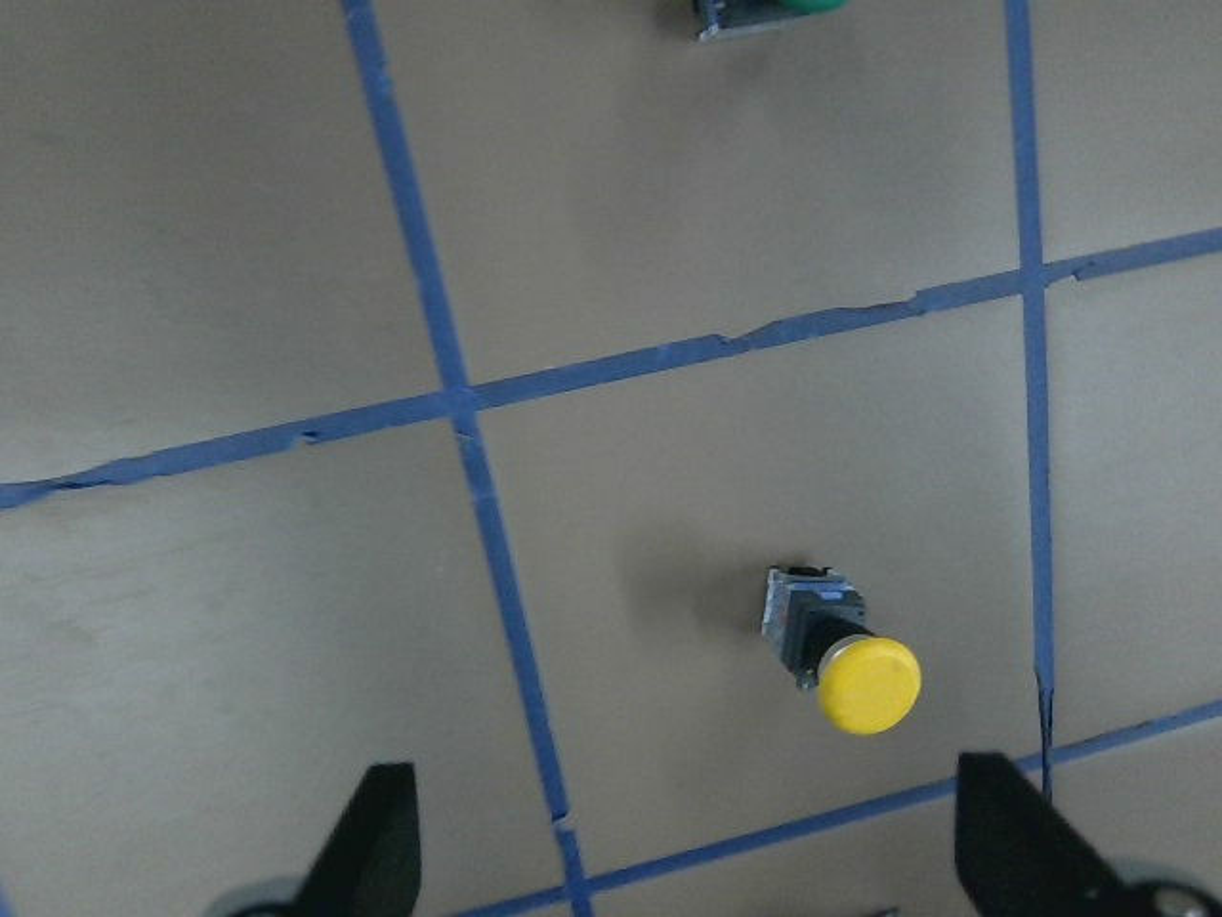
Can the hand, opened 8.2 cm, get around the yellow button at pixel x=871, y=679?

Yes

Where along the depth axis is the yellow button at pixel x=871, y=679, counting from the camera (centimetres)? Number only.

31.7

